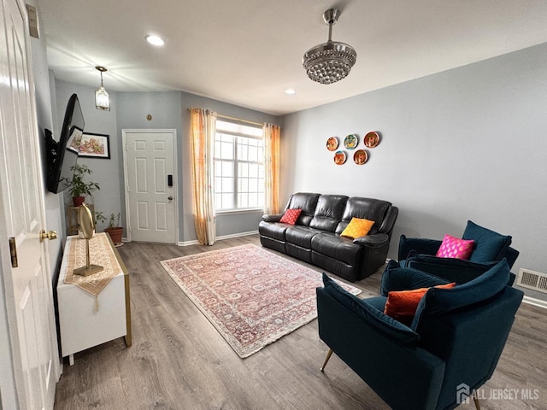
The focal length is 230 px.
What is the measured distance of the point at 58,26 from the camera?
2184mm

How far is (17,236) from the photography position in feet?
2.58

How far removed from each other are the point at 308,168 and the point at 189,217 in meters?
2.53

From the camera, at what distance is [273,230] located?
12.8 feet

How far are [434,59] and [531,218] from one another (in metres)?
2.03

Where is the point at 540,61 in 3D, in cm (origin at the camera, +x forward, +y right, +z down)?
(229, 269, -144)

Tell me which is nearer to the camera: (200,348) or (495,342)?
(495,342)

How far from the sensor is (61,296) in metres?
1.46

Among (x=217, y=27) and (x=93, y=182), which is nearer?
(x=217, y=27)

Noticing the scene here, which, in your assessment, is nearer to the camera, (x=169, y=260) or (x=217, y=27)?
(x=217, y=27)

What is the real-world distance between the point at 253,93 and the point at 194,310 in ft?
11.1

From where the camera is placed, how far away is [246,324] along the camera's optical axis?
2.00m

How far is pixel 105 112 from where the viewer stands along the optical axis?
3.88 m

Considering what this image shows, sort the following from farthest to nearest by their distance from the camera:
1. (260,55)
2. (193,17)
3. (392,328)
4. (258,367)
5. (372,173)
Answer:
(372,173) > (260,55) > (193,17) > (258,367) > (392,328)

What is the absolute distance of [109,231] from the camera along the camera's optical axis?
3.84 m

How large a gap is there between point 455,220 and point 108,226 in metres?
5.35

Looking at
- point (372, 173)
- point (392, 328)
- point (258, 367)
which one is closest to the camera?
point (392, 328)

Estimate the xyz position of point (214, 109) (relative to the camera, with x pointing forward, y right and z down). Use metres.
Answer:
(4.22, -1.09, -1.77)

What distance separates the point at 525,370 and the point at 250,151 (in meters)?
4.71

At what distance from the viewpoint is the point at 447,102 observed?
2.91 m

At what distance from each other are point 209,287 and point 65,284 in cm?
136

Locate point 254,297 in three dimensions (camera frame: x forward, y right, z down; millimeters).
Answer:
(2416, -204, 984)

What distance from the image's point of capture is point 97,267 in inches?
66.5
